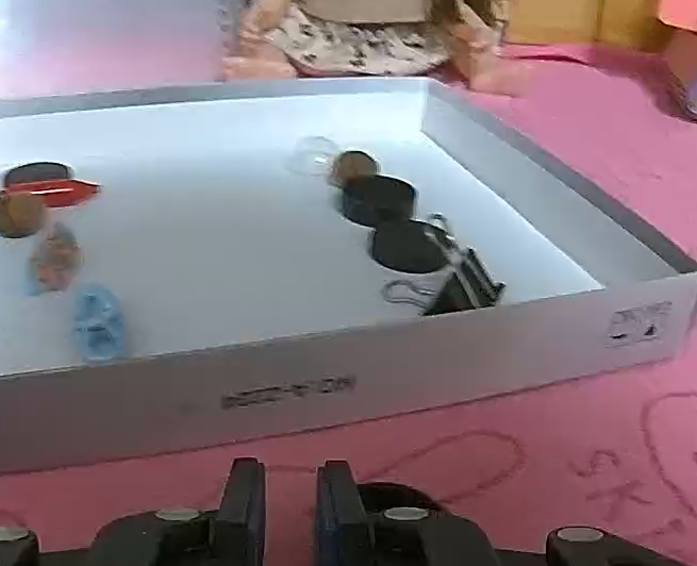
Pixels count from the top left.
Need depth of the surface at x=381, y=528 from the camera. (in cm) 10.4 cm
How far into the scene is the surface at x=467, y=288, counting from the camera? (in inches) 11.0 in
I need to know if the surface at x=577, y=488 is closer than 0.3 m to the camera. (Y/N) Y
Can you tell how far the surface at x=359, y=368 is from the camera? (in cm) 22.0 cm
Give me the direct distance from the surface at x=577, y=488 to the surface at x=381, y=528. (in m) 0.131 m
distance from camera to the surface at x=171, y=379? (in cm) 19.9 cm
